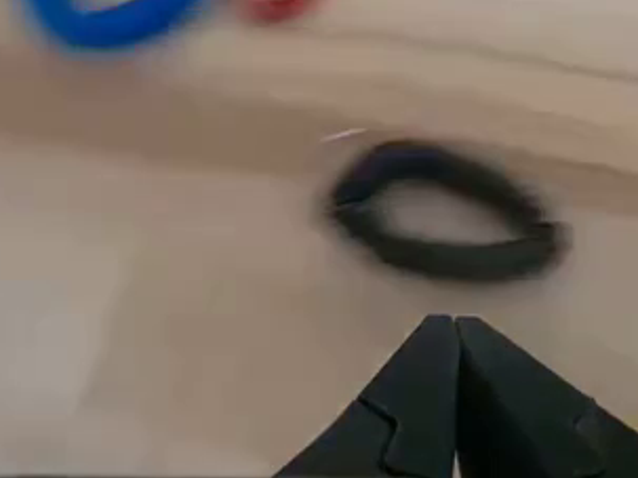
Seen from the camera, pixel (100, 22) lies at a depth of 204 mm.
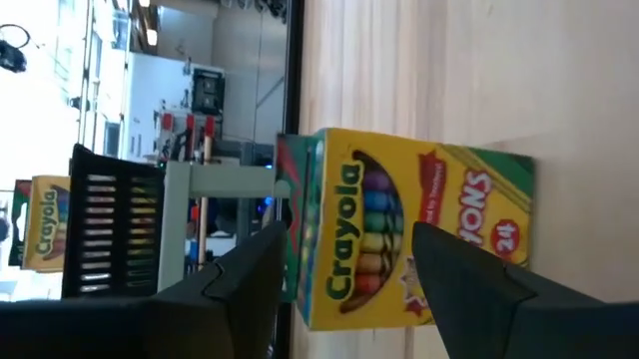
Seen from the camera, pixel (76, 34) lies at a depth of 3361 mm.
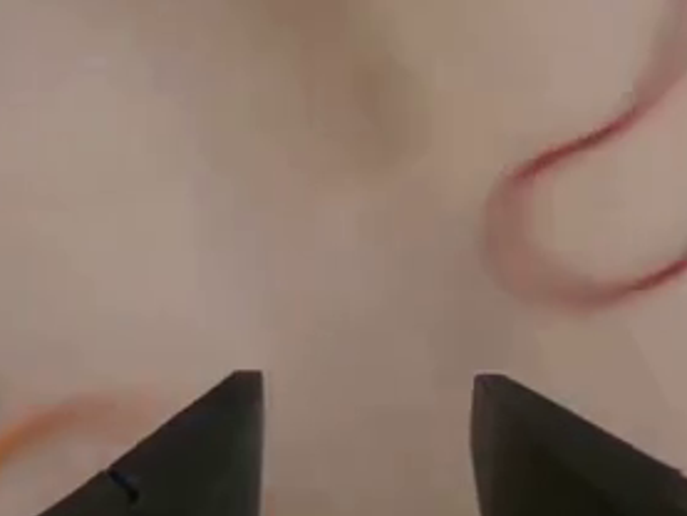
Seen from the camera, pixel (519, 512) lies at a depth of 89 mm.
